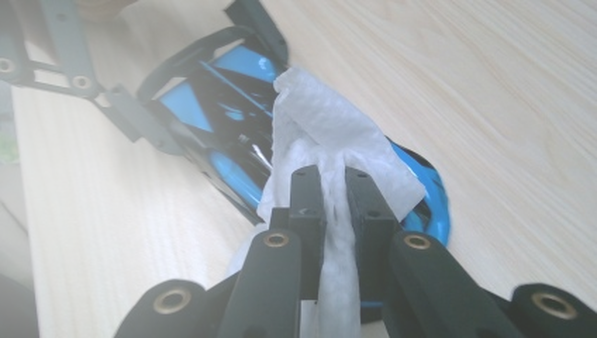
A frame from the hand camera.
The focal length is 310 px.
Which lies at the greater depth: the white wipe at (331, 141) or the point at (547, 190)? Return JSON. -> {"estimate": "point at (547, 190)"}
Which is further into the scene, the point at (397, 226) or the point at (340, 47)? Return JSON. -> {"estimate": "point at (340, 47)"}
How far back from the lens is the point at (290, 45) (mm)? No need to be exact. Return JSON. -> {"estimate_mm": 199}
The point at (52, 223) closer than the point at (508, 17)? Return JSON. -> {"estimate": true}
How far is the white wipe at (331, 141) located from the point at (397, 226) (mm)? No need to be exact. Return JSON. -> {"estimate_mm": 50}
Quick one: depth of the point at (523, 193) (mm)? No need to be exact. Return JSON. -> {"estimate_mm": 145}
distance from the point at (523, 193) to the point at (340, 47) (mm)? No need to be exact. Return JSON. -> {"estimate_mm": 132}
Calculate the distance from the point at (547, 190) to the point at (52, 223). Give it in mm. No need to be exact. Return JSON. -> {"estimate_mm": 233}
